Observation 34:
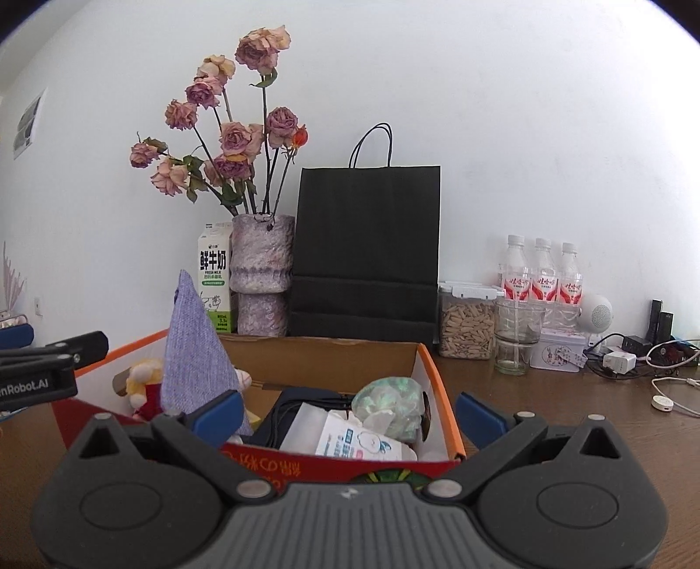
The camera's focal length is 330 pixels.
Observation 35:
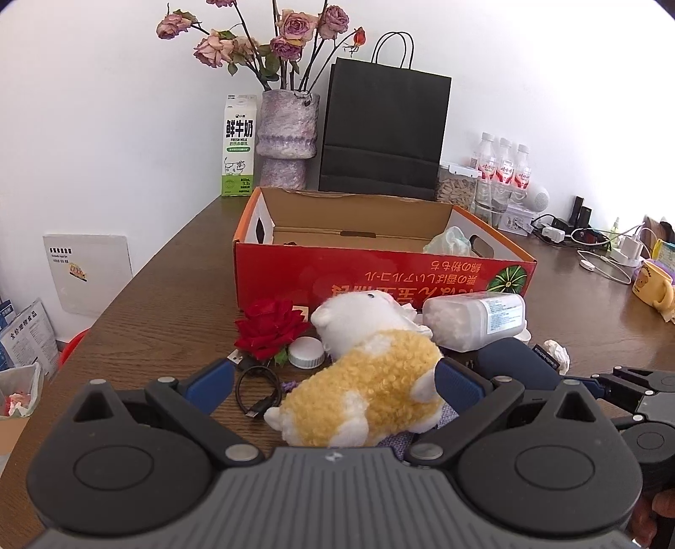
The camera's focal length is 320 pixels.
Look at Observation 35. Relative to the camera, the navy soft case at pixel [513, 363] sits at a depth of 204 mm.
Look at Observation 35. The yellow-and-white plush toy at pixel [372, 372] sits 159 mm from the camera.
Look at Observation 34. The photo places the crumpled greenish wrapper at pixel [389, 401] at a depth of 260 mm.
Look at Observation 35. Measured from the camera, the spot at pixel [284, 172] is 644 mm away.
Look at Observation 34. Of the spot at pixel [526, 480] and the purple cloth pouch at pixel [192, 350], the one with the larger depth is the purple cloth pouch at pixel [192, 350].
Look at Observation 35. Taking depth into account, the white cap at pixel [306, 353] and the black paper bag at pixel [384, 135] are 535 mm apart.
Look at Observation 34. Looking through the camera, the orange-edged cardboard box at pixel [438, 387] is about 250 mm away.
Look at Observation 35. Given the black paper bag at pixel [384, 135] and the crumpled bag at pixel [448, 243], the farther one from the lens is the black paper bag.
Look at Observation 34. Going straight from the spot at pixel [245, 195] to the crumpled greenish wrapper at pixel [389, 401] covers 494 mm.
